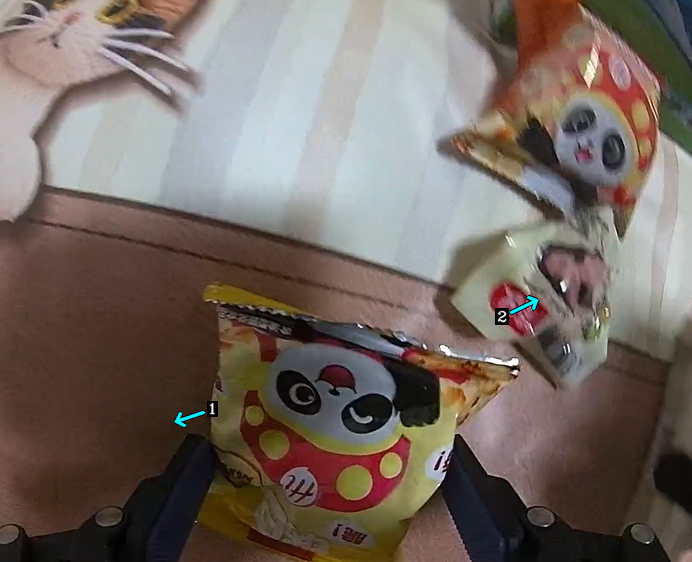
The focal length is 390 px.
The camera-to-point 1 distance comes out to 10.1 centimeters.
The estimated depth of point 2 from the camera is 11.1 centimeters.
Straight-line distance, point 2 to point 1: 11.7 centimeters.
